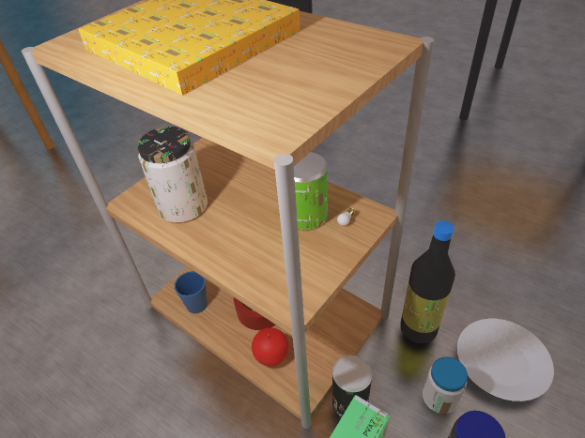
Operator: What's the distance to the box at (190, 36) from the camera position? Round it.
Robot: about 21 inches
Operator: What's the distance to the point at (87, 217) from the camera position? Round it.
Robot: about 50 inches
Operator: What's the distance to the jar at (444, 385) from the camera position? Round it.
Robot: about 30 inches
Operator: What's the distance to the can at (311, 191) from the camera position? Round it.
Robot: about 27 inches
Operator: What's the distance to the point at (361, 374) from the camera position? Round it.
Robot: about 30 inches
Operator: What's the distance to the point at (516, 392) from the camera position? Round it.
Robot: about 33 inches
